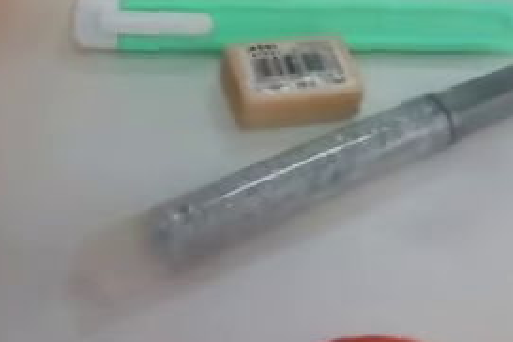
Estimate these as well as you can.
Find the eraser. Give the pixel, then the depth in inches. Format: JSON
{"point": [292, 84], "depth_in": 11.6}
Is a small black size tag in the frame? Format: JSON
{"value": false}
